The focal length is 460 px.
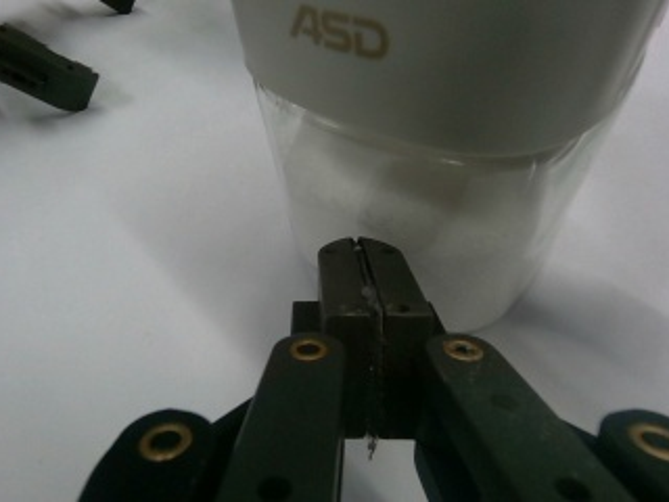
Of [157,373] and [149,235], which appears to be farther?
[149,235]

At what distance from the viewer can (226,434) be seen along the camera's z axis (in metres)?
0.062

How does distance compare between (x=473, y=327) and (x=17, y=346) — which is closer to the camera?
(x=473, y=327)

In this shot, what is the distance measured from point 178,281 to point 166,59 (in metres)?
0.139

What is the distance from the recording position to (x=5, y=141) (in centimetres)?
20.1

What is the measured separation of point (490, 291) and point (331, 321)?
64mm

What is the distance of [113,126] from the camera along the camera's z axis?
20.1 centimetres

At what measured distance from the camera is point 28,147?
0.646 feet

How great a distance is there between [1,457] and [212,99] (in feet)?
0.513

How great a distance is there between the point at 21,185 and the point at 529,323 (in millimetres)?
198

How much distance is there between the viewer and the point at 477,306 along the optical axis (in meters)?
0.118

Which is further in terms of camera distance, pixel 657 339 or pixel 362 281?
pixel 657 339

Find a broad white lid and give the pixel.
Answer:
(444,59)

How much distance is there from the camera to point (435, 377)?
68 mm

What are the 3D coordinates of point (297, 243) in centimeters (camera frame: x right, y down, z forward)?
(-1.2, -0.2, 15.1)

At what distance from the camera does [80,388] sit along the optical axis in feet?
0.425

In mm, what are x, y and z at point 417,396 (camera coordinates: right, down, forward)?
(14, 25, 79)

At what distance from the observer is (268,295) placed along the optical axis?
5.62 inches
